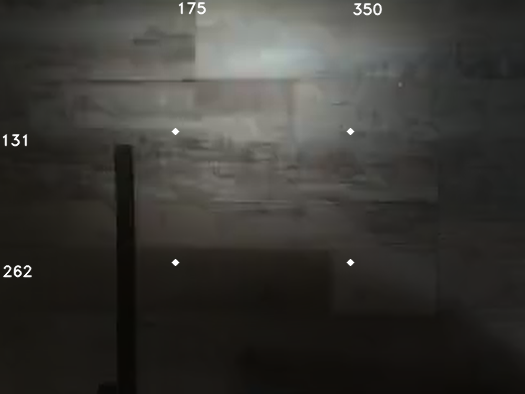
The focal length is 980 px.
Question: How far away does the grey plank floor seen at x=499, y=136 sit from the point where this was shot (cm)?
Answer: 97.8

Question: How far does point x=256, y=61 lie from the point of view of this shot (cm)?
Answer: 102.1

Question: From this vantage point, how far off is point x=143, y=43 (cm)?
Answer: 104.0

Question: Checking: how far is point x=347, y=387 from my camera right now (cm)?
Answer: 98.0

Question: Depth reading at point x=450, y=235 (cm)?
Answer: 97.6

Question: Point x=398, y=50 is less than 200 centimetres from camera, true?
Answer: Yes.

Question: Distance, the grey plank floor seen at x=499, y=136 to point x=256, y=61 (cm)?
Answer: 25.7

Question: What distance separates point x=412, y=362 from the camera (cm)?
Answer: 97.2

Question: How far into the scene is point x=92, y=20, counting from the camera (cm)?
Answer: 105.0

